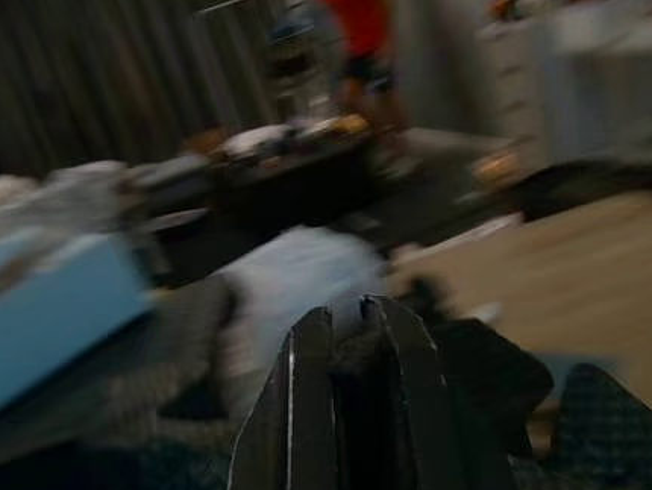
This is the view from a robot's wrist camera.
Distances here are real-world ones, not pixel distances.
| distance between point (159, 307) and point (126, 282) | 25 mm |
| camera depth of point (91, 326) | 320 mm |
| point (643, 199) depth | 685 mm |
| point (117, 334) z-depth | 330 mm |
